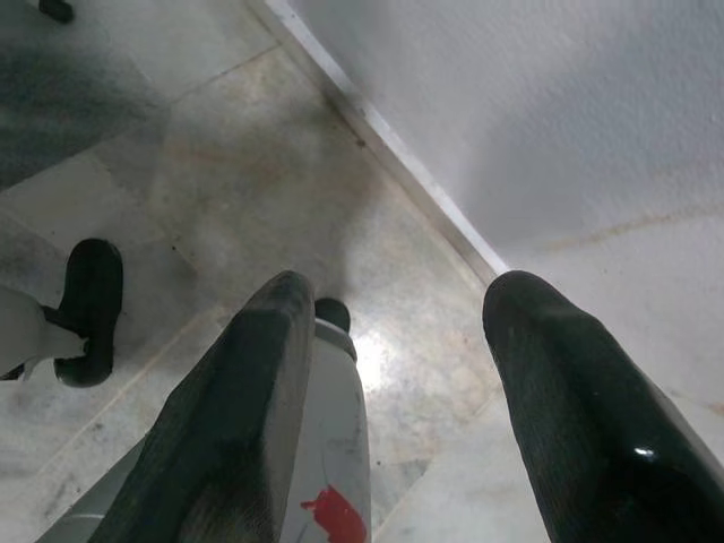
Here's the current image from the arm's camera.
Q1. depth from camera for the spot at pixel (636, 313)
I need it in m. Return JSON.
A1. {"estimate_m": 0.368}

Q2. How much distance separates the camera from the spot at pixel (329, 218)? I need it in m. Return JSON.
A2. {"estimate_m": 0.644}

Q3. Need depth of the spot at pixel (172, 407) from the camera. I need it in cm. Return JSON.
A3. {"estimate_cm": 6.1}

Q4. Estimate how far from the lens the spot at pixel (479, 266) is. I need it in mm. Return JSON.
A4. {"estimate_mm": 607}

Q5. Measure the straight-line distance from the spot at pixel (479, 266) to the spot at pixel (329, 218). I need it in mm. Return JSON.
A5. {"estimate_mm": 213}

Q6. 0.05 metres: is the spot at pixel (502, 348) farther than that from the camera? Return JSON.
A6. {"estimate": true}

